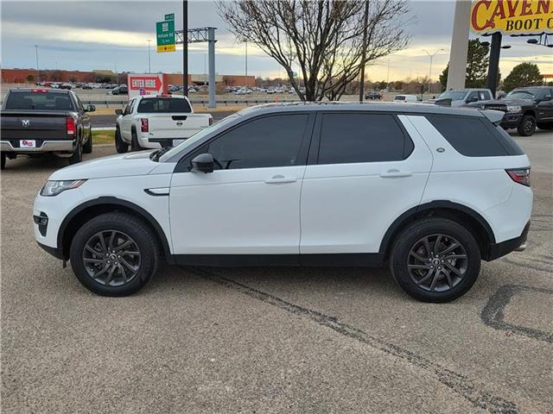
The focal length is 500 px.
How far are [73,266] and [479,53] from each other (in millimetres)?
60469

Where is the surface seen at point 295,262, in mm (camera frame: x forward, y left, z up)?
(4426, -164, -491)

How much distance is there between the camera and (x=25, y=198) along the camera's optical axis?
27.6ft

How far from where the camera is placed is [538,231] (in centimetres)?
688

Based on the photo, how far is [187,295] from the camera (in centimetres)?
451

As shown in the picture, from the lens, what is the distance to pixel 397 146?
438 cm

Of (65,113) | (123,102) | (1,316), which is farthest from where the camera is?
(123,102)

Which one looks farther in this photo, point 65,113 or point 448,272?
point 65,113

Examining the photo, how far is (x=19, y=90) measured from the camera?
11.8 m

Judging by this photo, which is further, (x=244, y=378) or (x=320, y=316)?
(x=320, y=316)

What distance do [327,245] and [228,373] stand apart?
1.53 meters

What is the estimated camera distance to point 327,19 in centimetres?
967

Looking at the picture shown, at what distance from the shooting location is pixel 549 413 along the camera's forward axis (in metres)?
2.89

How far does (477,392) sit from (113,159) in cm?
364

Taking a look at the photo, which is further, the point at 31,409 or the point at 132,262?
the point at 132,262

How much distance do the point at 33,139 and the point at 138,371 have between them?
851 centimetres

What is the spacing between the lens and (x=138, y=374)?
323 centimetres

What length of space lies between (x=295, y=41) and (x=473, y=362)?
25.9 ft

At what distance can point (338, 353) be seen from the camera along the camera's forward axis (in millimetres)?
3518

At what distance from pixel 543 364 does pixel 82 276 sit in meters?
3.69

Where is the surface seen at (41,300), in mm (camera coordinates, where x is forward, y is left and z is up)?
(4359, 2045, -814)

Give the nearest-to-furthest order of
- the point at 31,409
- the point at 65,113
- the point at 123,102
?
the point at 31,409, the point at 65,113, the point at 123,102

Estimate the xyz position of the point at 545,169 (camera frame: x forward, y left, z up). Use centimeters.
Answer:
(1225, -657, 92)
